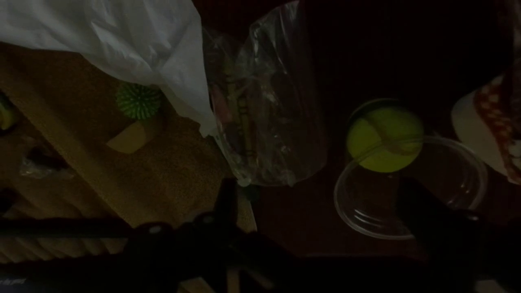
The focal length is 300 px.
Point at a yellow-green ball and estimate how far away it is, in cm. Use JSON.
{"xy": [388, 124], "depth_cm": 22.8}
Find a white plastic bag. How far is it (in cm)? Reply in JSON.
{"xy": [136, 37], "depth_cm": 21.7}
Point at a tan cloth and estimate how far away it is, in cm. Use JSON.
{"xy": [152, 185], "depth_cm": 36.2}
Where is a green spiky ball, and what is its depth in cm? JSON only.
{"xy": [138, 98], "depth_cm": 26.2}
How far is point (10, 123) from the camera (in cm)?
30.1
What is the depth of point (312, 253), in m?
0.421
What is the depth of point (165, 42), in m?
0.220
